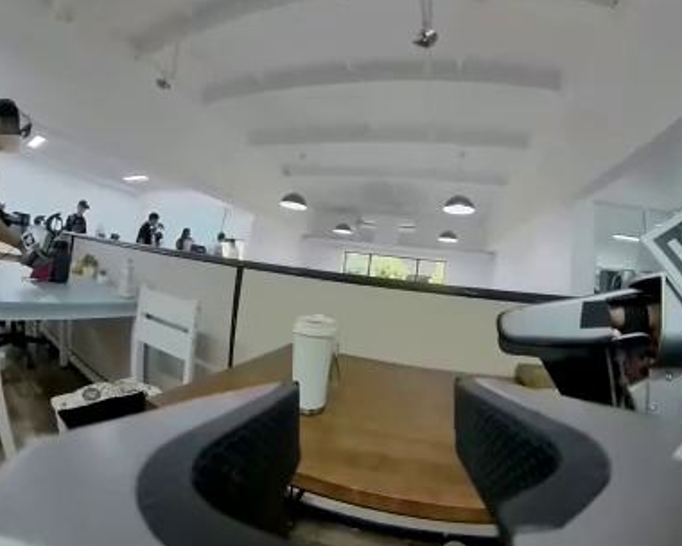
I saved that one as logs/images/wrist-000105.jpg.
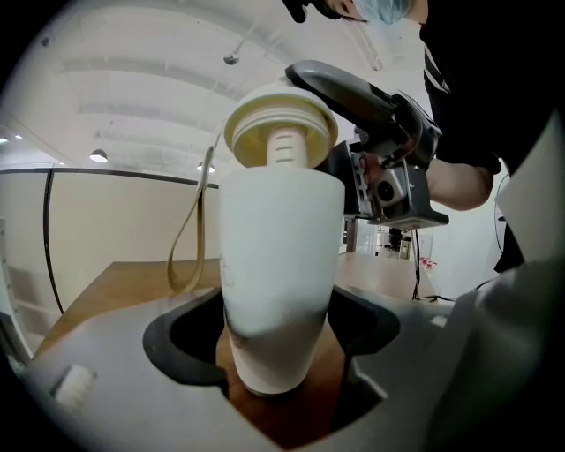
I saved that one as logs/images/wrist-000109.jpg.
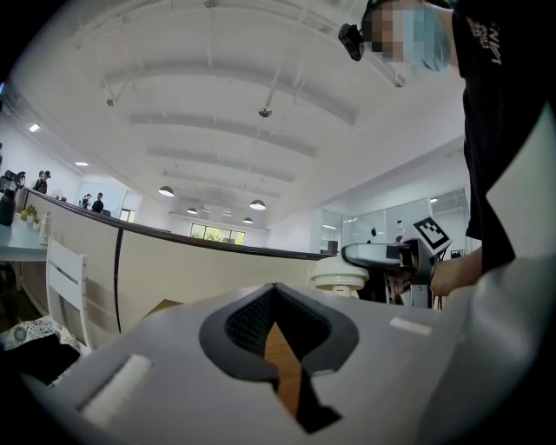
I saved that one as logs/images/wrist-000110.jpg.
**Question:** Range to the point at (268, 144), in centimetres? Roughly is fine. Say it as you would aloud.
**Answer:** three hundred thirty centimetres

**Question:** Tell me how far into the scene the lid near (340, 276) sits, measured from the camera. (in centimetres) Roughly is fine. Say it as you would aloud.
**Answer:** fifteen centimetres

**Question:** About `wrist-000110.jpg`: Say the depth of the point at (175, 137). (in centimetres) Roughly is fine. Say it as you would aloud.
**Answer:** two hundred eighty-five centimetres

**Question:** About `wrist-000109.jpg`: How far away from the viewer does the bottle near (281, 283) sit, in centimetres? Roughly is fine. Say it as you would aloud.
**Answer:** five centimetres

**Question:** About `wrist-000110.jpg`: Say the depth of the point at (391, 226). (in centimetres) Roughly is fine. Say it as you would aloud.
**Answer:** two hundred ninety-one centimetres

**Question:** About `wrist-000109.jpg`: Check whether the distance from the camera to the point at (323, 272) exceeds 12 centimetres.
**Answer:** no

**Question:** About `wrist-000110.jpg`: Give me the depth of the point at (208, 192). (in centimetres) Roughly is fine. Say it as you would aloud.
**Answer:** five hundred forty-eight centimetres

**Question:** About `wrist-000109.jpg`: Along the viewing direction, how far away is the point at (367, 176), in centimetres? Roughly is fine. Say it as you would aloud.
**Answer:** twelve centimetres

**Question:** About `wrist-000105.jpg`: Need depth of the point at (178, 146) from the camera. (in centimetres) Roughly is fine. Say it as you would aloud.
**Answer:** three hundred ninety-three centimetres

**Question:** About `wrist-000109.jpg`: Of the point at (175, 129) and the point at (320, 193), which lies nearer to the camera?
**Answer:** the point at (320, 193)

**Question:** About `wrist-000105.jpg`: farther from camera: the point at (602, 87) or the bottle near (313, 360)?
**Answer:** the point at (602, 87)

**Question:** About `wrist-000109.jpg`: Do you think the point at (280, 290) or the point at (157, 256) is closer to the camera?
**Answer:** the point at (280, 290)

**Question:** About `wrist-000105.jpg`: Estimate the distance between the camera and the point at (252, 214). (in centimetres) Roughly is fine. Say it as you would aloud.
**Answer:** five hundred eighty-four centimetres

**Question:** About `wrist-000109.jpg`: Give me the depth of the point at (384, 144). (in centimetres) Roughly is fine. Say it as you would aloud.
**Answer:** nine centimetres

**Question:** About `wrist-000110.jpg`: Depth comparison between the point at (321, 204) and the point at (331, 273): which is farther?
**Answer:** the point at (321, 204)

